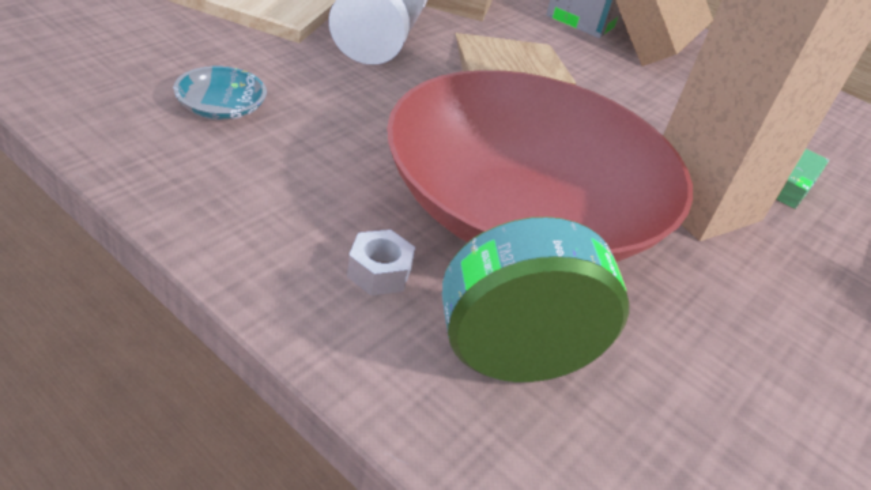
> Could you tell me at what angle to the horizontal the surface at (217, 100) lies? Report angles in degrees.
0
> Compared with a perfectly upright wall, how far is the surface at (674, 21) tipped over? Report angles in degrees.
43
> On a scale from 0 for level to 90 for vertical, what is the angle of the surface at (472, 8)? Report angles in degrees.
90
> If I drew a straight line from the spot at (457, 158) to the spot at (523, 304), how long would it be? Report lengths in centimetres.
19.0
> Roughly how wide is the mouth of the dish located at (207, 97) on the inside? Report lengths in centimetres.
5.5
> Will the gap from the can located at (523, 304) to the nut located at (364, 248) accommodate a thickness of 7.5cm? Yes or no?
no
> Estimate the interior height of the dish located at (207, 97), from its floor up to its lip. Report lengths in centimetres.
0.9
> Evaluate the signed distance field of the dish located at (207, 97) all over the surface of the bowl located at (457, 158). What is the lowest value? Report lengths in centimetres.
10.1
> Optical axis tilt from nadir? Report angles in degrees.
49
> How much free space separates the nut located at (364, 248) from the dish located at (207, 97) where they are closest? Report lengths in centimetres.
14.1
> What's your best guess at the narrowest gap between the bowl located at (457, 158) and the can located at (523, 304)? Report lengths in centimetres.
1.5
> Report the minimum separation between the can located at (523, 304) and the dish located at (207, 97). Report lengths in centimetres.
21.1
